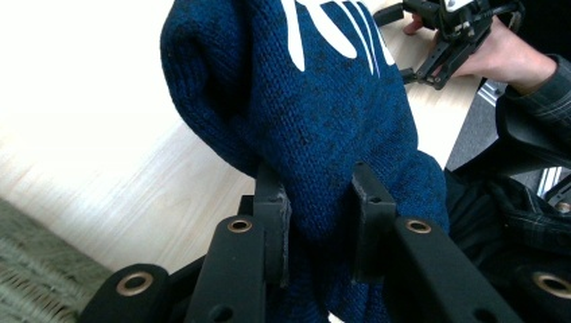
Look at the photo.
Of the blue knitted garment @ [323, 121] and the point at [104, 224], which one is farther from the camera? Reply in plain English. That's the point at [104, 224].
What distance separates the point at [356, 250] from the camera (cm)? Round it. Reply in plain English. Depth: 8 centimetres.
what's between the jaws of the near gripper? A blue knitted item with white markings is between the jaws.
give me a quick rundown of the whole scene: A black gripper with brass-coloured rings reaches in from the bottom and has hold of a blue knit item with white markings, above a pale wood-look surface. At the top right, someone's hand is by another black mechanical device. There's a woven, light-coloured texture in the lower left corner and dark clothing on the right.
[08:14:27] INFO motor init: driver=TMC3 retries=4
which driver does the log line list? TMC3
Has the point at [411, 226] got more than 3 centimetres of space between it and the camera? True or false? True.
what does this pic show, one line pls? A black gripper holding a blue knit item over a light wood-look surface, with a person's hand and a second black device at the upper right.
Tell me the distance from the viewpoint to the point at [342, 265]. (in cm) Round it. Reply in plain English. Approximately 9 centimetres.
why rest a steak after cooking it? Resting lets the juices settle so less runs out when you cut it.
